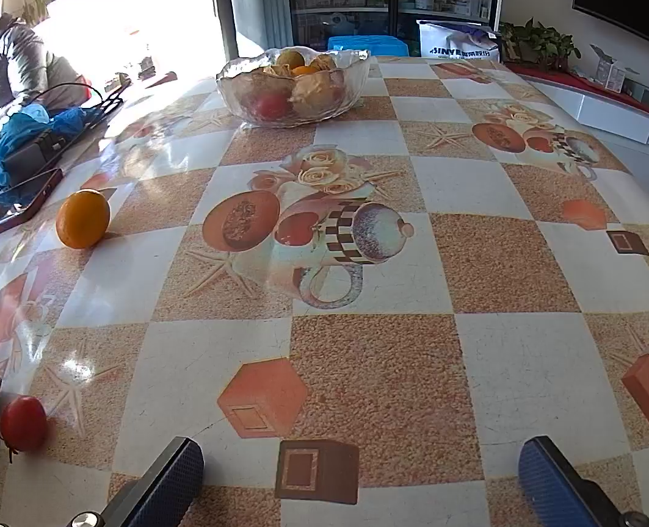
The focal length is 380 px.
- What's the depth of pixel x=526, y=43 in this frame? [cm]
- about 149.9 centimeters
- Find the distance between pixel x=354, y=164 and the camera. [cm]
- about 22.7 centimeters
- How far is pixel x=561, y=333 located from pixel x=354, y=164? [cm]
- about 15.3 centimeters
- Length of the straight line joining pixel x=246, y=288 and pixel x=526, y=43? [cm]
- about 207.2 centimeters
- Estimate how far from the lens pixel x=255, y=308 is. [cm]
- about 14.9 centimeters
- What's the range from the camera to pixel x=152, y=514? [cm]
- about 6.9 centimeters
- Say which is nearer to the lens: pixel x=561, y=333 or pixel x=490, y=243.
- pixel x=561, y=333
